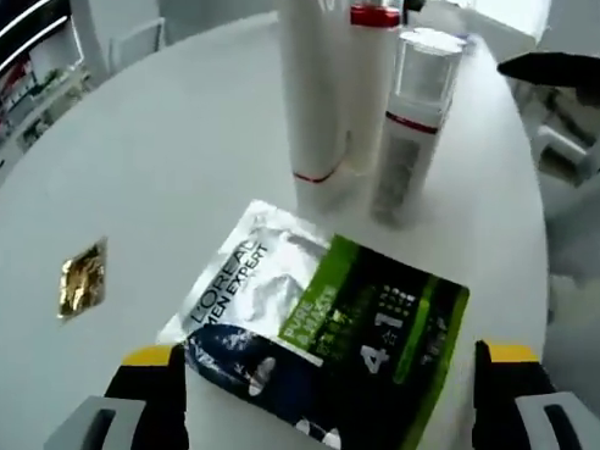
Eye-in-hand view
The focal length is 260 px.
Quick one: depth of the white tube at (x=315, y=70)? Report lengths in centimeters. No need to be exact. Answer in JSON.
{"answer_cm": 10}
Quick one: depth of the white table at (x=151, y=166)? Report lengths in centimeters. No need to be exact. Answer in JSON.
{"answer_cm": 24}
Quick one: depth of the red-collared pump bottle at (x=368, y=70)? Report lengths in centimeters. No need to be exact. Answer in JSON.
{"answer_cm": 13}
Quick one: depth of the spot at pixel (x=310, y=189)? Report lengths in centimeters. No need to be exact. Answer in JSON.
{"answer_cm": 17}
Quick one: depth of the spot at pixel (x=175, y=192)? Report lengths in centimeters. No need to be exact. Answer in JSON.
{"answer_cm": 21}
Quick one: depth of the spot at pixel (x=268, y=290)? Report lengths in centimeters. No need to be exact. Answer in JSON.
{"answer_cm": 15}
